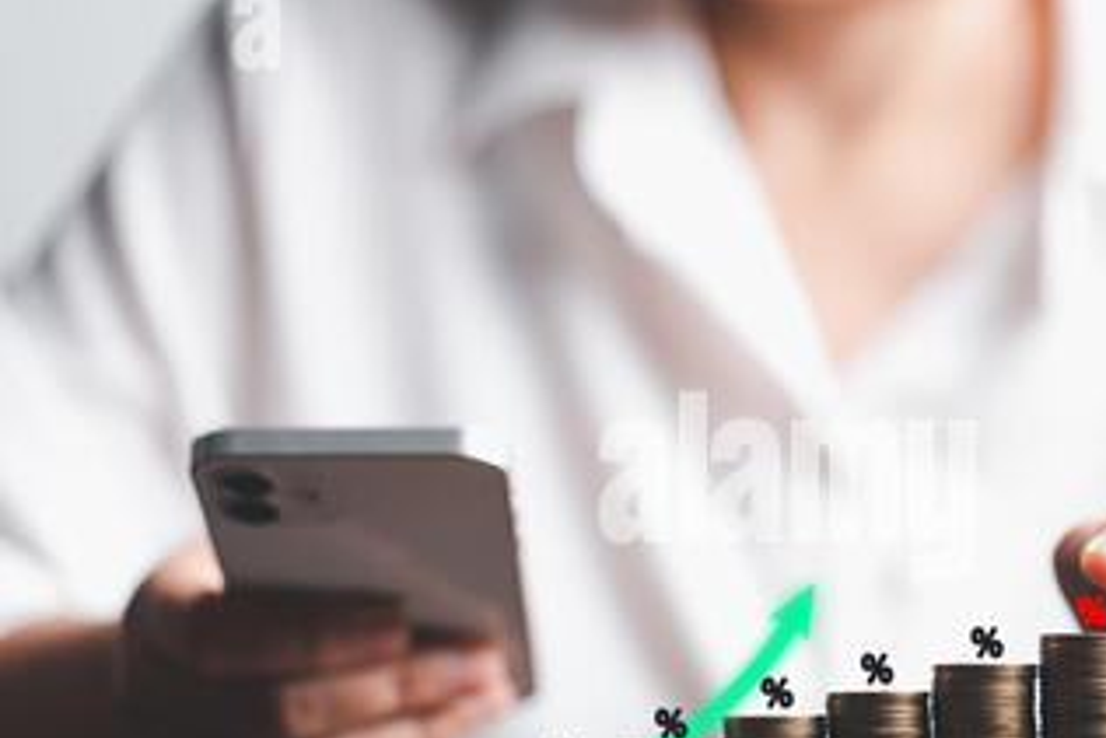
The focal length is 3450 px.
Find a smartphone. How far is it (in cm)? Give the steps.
Location: (372, 526)
Opposite edges: (194, 466), (519, 571)
Apparent size = √((519 - 194)² + (571 - 466)²) = 342 px
True size ≈ 7.8 cm
Depth = focal length × true size / apparent size = 3450 × 7.8 / 342 = 78.7 cm
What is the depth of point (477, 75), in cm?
114.4
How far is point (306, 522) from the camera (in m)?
0.79
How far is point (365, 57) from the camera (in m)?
1.16
